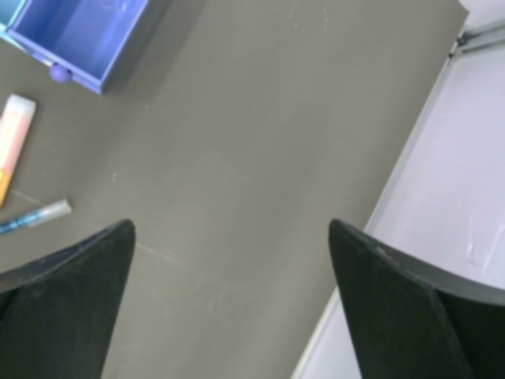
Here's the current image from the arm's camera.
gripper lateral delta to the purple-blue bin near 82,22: Left: 0.16m
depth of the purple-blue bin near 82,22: 0.33m
